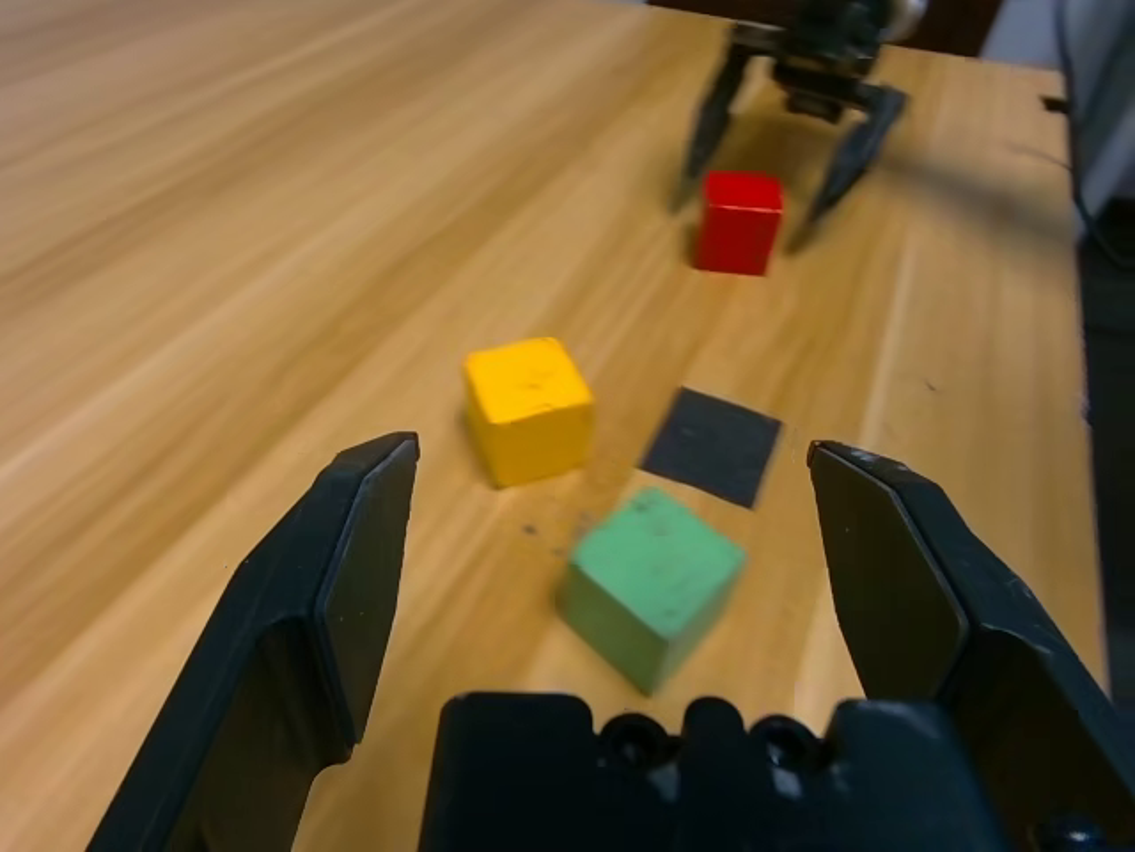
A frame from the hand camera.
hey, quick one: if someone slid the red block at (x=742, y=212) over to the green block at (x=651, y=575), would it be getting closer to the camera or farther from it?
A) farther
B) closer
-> B)
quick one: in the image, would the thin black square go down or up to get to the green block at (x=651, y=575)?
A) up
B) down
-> B)
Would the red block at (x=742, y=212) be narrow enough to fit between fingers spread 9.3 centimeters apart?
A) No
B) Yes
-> B)
